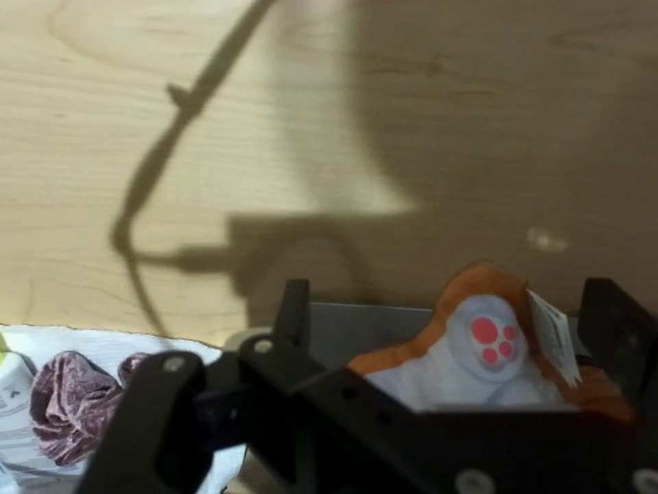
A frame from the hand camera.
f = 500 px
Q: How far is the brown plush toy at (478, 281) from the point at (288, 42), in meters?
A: 0.126 m
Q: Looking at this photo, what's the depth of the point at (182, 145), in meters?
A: 0.236 m
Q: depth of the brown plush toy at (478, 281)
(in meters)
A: 0.192 m
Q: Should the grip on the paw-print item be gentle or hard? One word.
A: Gentle
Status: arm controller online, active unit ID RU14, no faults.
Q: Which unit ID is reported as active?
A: The active unit ID is RU14.
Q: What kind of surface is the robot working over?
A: It's a light wood-grain surface.
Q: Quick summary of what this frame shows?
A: A wrist-camera view of a black gripper over a light wood surface, with an orange and white plush with a pink paw print near the jaws and a velvety mauve scrunchie-like item on a white cloth or paper at lower left.
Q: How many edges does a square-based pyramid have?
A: Eight edges
